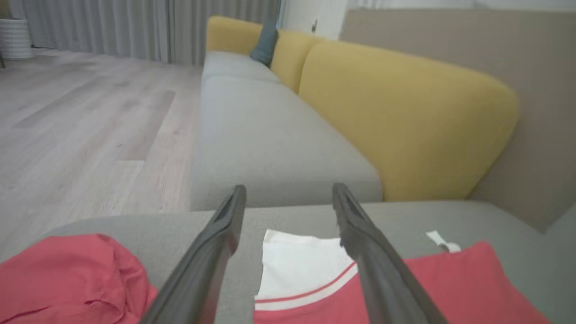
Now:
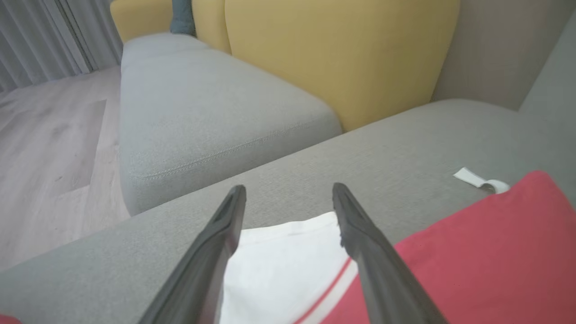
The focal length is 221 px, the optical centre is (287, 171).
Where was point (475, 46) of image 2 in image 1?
[517, 166]
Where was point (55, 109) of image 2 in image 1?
[131, 84]
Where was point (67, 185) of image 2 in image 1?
[126, 154]
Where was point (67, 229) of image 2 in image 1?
[116, 192]
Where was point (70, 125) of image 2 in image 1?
[141, 103]
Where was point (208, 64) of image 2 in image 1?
[281, 99]
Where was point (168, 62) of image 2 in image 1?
[248, 86]
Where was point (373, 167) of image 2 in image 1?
[413, 241]
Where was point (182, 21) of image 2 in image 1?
[263, 52]
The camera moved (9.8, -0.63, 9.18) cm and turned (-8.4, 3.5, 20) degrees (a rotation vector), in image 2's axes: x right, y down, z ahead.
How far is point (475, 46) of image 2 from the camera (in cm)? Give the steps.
Same point in image 1: (517, 166)
Lens distortion: too large to triangulate
Depth: about 57.6 cm
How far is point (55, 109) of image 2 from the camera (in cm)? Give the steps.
Same point in image 1: (131, 84)
Lens distortion: too large to triangulate
Depth: about 166.8 cm
